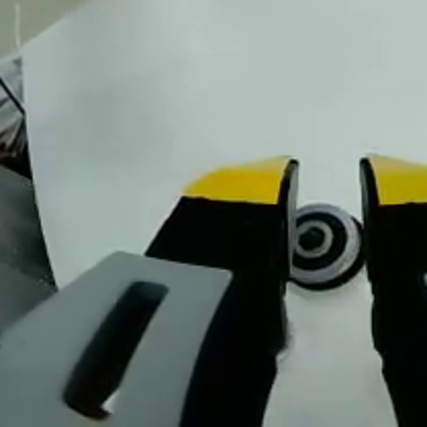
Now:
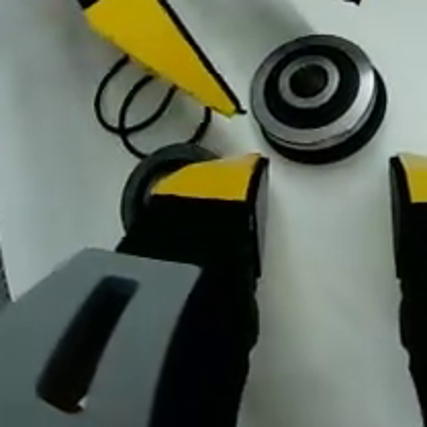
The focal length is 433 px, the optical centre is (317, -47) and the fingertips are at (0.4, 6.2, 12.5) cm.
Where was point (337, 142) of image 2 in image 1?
[335, 275]
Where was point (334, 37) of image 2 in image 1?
[325, 206]
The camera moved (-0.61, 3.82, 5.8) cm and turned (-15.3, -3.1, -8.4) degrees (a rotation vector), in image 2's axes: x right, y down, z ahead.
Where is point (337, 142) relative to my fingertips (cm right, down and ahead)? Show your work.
Same point in image 1: (335, 275)
Lens distortion: too large to triangulate
Depth ≈ 12.0 cm
Right of the camera ≈ 0.6 cm
Down from the camera ≈ 5.6 cm
Offset = (right, down, depth) - fingertips = (0.6, 5.6, 12.0) - (0.4, 6.2, 12.5) = (0.2, -0.6, -0.5) cm
Between the fingers? yes
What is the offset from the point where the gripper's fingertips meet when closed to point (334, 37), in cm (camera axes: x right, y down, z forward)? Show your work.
Same point in image 1: (325, 206)
Lens distortion: too large to triangulate
Depth ≈ 14.3 cm
Right of the camera = (x - centre x) · depth / focal length = (334 - 317) · 14.3 / 433 = 0.6 cm
Down from the camera = (y - centre y) · depth / focal length = (37 - (-47)) · 14.3 / 433 = 2.8 cm
Offset = (right, down, depth) - fingertips = (0.6, 2.8, 14.3) - (0.4, 6.2, 12.5) = (0.2, -3.4, 1.8) cm
Between the fingers? no
